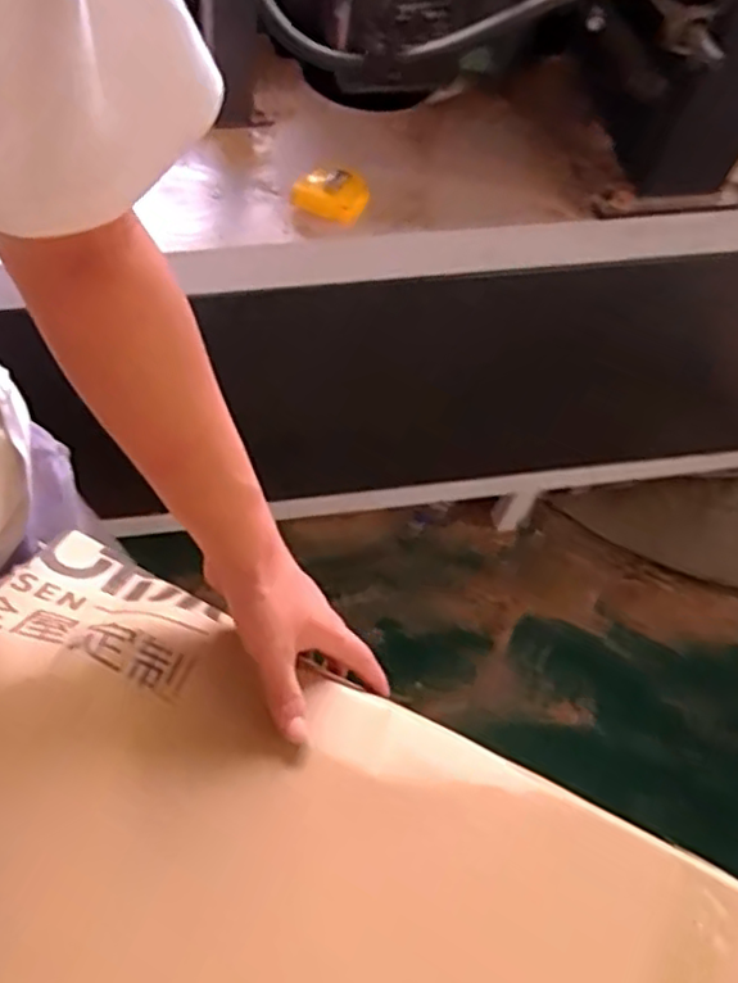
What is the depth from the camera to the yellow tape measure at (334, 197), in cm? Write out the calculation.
Opposite edges: (289, 196), (370, 196)
Physical size across the view ~ 9.0 cm
Apparent size = 370 - 289 = 81 px
Focal length ~ 810 px
Depth = focal length * physical size / apparent size = 810 * 9.0 / 81 = 90.0 cm
